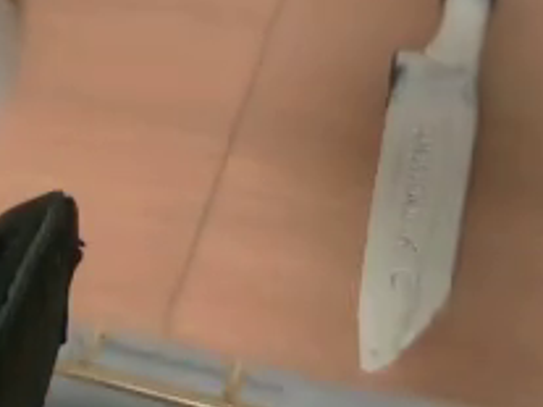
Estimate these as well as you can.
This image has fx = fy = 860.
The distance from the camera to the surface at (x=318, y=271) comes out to 16 inches.
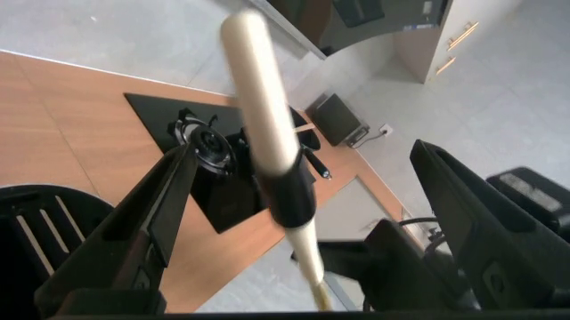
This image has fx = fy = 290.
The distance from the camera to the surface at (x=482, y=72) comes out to 67 inches.
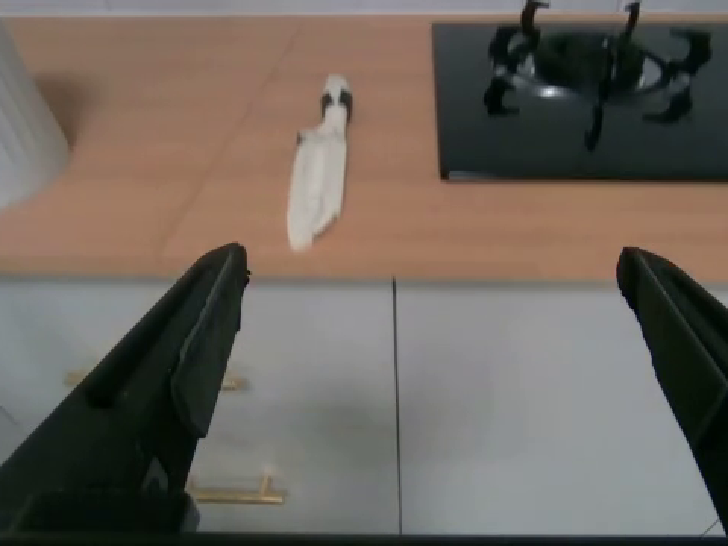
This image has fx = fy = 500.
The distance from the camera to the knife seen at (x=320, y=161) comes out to 15 inches.
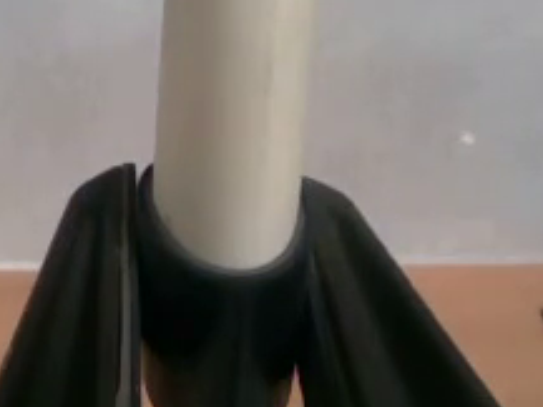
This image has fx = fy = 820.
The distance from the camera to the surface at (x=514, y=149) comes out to 32 inches.
